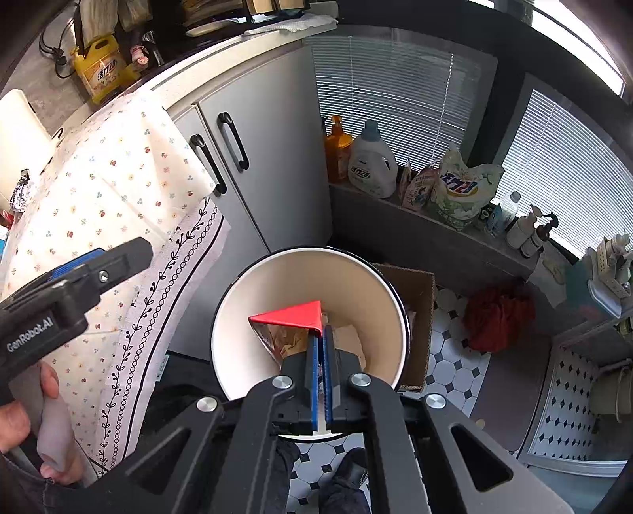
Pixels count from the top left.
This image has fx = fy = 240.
The spot at pixel 364,394 is at a depth of 0.070 m.
Between the spot at pixel 143,132 and the spot at pixel 483,280, the lens is nearest to the spot at pixel 143,132.
The Euclidean distance from the spot at pixel 182,133 to the spot at pixel 430,246 measures 0.811 m.
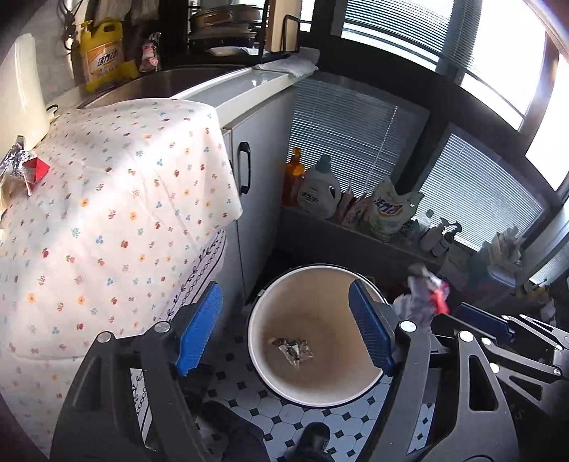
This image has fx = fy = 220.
The spot at pixel 150,68 is at a depth of 0.336 m.
Between the spot at pixel 430,214 and the spot at pixel 190,65, the lens is nearest to the spot at pixel 190,65.
The Euclidean distance from the spot at pixel 430,214 to the spot at pixel 263,44 measures 0.802 m.
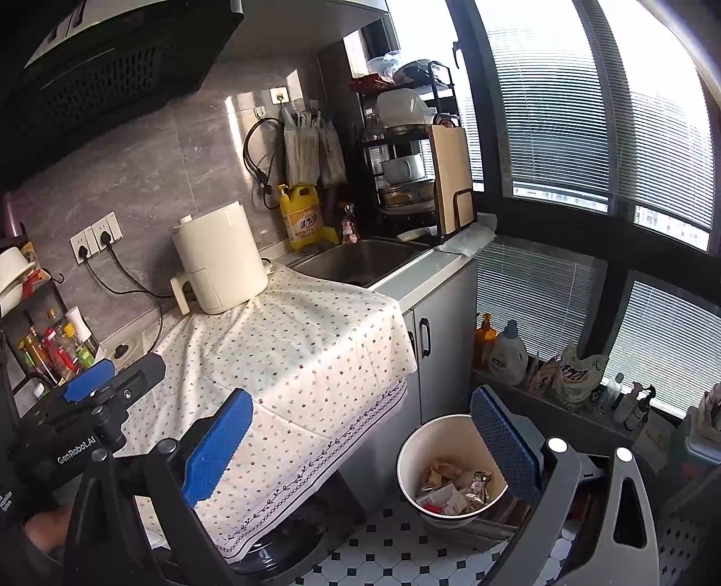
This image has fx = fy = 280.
The spot at pixel 248,351 is at a depth of 0.505 m.
Between the spot at pixel 276,148 and the spot at pixel 253,352, the lens is nearest to the spot at pixel 253,352.
The Euclidean distance from the spot at pixel 276,148 to the spot at pixel 355,492 measures 1.175 m.
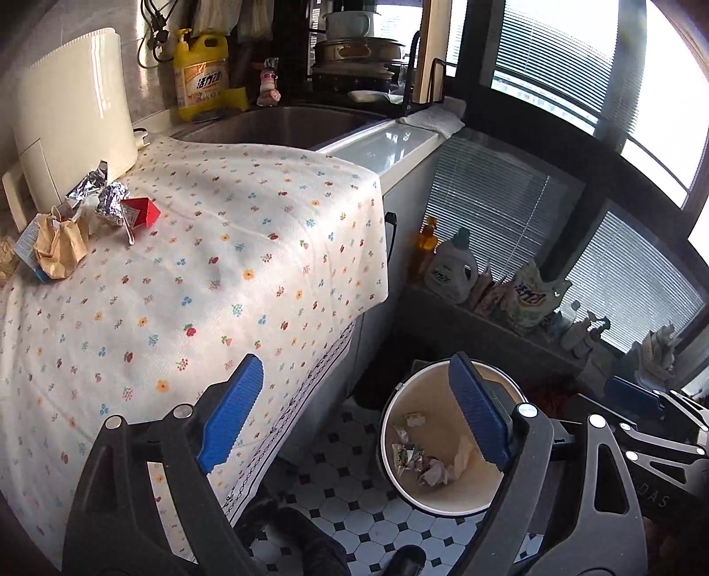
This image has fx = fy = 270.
The spot at pixel 208,233 is at a depth of 0.192 m.
Between the spot at pixel 581,252 and the spot at pixel 548,277, the lens is nearest to the spot at pixel 581,252.
The Euclidean distance from the spot at pixel 581,252 to the spot at pixel 251,184 measures 0.892 m.
